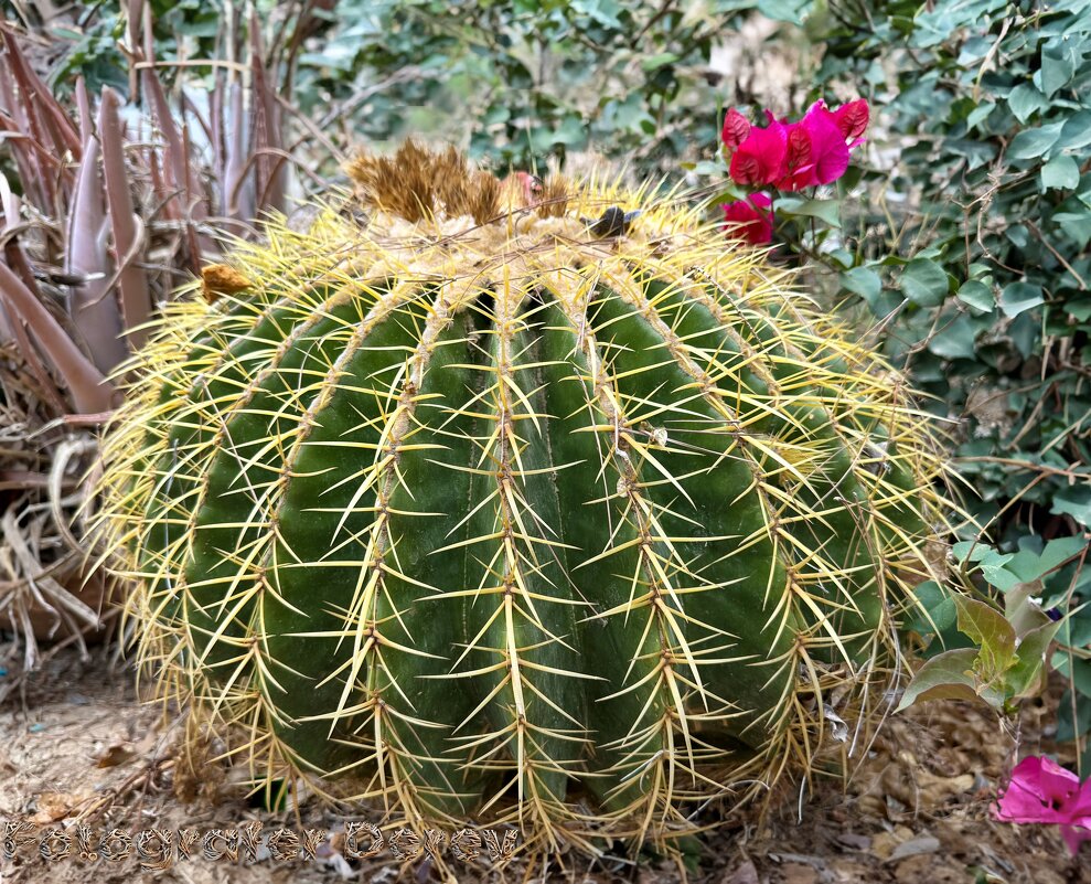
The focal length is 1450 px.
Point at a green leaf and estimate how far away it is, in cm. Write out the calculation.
Position in the image: (943, 679)
Edges: (896, 710), (976, 658)
Apparent span = √((976 − 896)² + (710 − 658)²) = 95 px
Physical span ≈ 4.9 cm
Depth = focal length × physical span ÷ apparent span = 1450 × 4.9 ÷ 95 = 74.8 cm
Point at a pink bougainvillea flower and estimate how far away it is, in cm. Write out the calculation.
Position in the image: (816, 150)
Edges: (806, 187), (827, 108)
Apparent span = √((827 − 806)² + (187 − 108)²) = 82 px
Physical span ≈ 4.9 cm
Depth = focal length × physical span ÷ apparent span = 1450 × 4.9 ÷ 82 = 86.6 cm
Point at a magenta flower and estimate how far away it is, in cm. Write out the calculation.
Position in the image: (794, 146)
Edges: (730, 159), (866, 127)
Apparent span = √((866 − 730)² + (159 − 127)²) = 140 px
Physical span ≈ 8.5 cm
Depth = focal length × physical span ÷ apparent span = 1450 × 8.5 ÷ 140 = 88.0 cm
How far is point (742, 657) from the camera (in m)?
0.717
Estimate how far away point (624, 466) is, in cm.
69.6
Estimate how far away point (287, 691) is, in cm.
73.8
